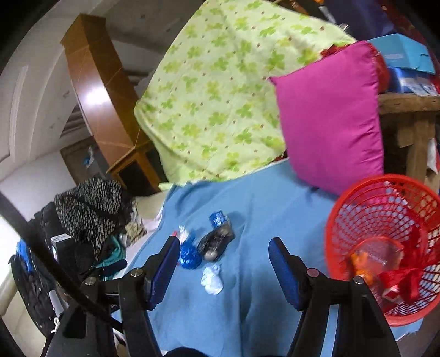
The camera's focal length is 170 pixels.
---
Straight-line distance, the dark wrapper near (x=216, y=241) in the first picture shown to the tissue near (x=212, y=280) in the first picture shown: 4.5 inches.
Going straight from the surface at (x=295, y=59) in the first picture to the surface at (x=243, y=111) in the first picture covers 21.3 inches.
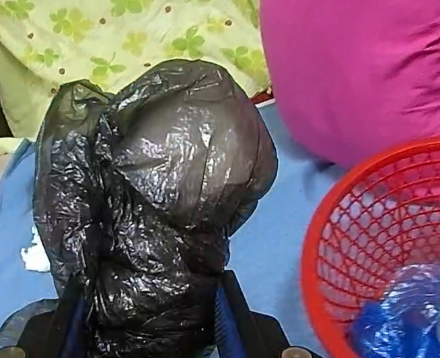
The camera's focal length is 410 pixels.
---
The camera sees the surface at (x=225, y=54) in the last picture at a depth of 40.9 inches.
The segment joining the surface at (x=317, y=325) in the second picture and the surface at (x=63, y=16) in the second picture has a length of 45.9 inches.
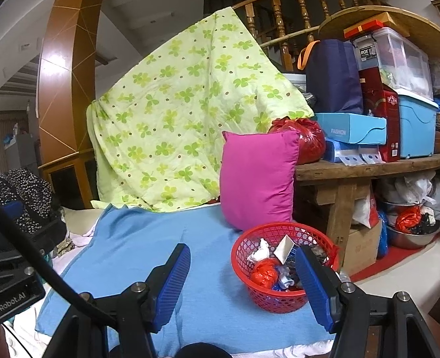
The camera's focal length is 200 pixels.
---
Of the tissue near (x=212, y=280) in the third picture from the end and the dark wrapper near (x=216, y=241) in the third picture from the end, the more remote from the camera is the dark wrapper.
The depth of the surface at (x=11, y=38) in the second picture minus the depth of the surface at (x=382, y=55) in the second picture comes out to 26.9 inches.
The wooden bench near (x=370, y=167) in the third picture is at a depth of 24.2 inches.
